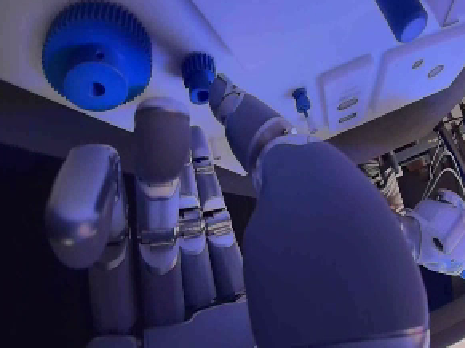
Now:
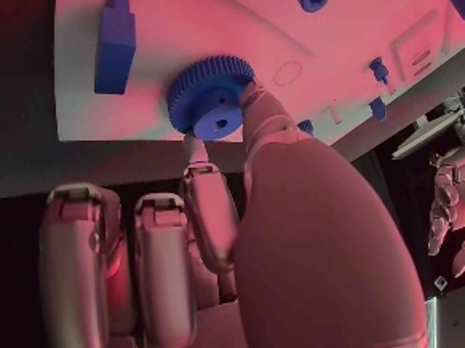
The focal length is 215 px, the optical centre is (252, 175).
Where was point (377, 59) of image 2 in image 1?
[301, 89]
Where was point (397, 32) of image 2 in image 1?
[325, 64]
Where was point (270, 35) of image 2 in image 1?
[176, 2]
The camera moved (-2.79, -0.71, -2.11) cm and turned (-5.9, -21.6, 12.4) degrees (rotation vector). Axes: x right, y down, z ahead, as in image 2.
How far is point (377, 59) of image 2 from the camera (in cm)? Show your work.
In image 1: (301, 89)
Lens distortion: too large to triangulate
Depth by eye ≈ 16.8 cm
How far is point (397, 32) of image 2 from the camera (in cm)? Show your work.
In image 1: (325, 64)
Lens distortion: too large to triangulate
Depth by eye ≈ 14.3 cm
